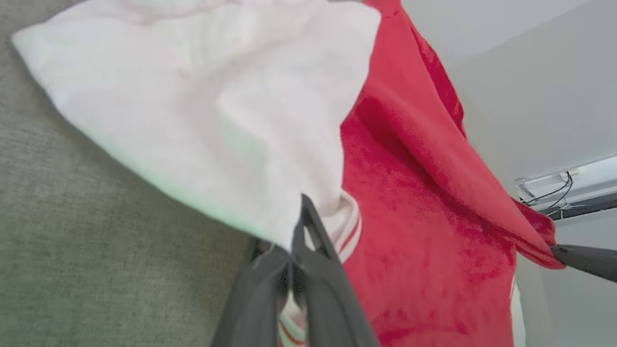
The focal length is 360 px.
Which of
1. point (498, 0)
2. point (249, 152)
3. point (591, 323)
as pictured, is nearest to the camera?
point (249, 152)

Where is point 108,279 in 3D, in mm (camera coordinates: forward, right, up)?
(122, -68, -37)

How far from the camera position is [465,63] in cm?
79.6

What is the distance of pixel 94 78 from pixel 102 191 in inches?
1.56

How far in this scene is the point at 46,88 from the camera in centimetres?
11.5

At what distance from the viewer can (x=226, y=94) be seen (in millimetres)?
118

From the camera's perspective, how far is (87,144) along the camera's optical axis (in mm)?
124

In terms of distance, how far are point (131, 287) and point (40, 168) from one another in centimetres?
5.1

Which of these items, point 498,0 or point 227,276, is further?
point 498,0

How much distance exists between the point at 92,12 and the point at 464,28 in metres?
0.72

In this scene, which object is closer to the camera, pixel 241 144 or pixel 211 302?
pixel 241 144

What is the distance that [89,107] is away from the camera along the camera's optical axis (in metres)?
0.12

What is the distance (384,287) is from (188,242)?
11.5 cm

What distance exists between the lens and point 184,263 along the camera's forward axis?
142mm

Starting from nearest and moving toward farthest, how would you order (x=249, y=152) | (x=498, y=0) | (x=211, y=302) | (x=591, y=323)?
1. (x=249, y=152)
2. (x=211, y=302)
3. (x=498, y=0)
4. (x=591, y=323)

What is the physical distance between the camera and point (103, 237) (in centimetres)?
12.3

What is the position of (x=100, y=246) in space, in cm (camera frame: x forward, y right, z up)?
(12.2, -7.2, -2.5)

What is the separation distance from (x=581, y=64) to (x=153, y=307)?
0.99 metres

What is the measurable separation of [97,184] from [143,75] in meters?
0.04

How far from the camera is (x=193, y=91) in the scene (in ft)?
0.41

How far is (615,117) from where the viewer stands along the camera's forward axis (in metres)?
0.98

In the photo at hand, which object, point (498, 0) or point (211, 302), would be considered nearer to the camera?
point (211, 302)

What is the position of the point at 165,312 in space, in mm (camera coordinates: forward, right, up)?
(134, -53, -51)
